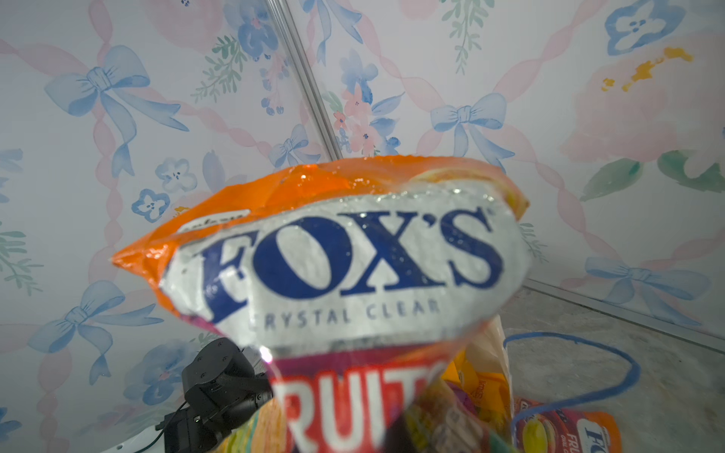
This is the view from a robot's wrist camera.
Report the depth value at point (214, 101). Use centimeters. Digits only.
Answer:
56.3
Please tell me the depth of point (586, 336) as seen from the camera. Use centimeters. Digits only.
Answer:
48.0
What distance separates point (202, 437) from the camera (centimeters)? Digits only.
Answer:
30.6
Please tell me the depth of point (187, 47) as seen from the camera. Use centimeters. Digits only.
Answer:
51.0
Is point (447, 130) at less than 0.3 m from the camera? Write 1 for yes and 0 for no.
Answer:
0
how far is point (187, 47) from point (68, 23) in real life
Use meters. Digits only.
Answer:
0.168
